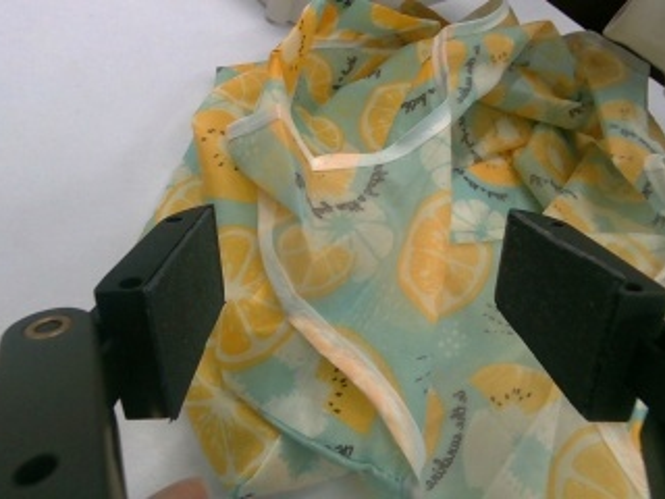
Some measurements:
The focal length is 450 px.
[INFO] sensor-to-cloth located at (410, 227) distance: 6.1 in
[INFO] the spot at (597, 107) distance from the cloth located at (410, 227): 6.9 in
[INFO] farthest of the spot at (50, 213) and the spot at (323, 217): the spot at (50, 213)
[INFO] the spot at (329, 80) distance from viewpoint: 9.5 in
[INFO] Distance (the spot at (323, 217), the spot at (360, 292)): 1.1 in
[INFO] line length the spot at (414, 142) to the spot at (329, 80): 3.9 in
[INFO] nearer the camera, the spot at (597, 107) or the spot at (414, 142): the spot at (414, 142)
